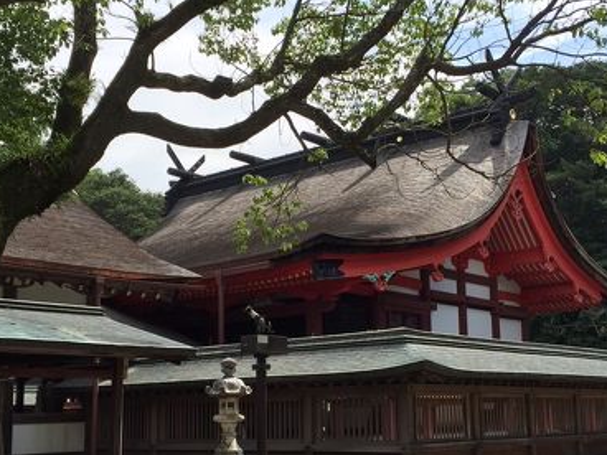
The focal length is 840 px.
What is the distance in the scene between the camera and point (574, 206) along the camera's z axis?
44.7 m

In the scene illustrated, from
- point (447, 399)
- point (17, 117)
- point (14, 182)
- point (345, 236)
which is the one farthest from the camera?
point (345, 236)

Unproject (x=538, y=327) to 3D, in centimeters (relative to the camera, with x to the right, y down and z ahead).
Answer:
(1079, 459, 3832)

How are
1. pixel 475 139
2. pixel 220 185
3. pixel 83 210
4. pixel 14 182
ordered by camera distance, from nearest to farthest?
pixel 14 182 → pixel 83 210 → pixel 475 139 → pixel 220 185

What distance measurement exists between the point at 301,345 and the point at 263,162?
14519 mm

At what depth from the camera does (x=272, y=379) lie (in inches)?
519

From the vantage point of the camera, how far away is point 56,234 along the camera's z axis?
1691cm

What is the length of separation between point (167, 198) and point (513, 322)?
13.4 metres

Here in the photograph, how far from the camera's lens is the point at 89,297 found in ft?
52.0

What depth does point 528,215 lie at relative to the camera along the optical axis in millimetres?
20894

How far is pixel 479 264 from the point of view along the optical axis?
2142 cm

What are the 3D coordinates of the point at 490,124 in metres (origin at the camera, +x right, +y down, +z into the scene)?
(5.02, -2.75, 22.78)

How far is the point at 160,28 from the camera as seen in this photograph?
335 inches

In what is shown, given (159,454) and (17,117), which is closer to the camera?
(17,117)

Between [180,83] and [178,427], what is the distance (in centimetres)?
785

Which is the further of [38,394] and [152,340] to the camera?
[38,394]

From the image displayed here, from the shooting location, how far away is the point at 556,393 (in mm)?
15529

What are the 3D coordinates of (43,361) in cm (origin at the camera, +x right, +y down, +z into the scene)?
(-370, 192, 1189)

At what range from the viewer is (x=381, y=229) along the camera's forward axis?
17.0 m

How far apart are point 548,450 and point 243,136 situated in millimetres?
9551

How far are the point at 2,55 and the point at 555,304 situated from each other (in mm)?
17509

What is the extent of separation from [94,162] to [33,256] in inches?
276

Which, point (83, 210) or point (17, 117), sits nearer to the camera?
point (17, 117)
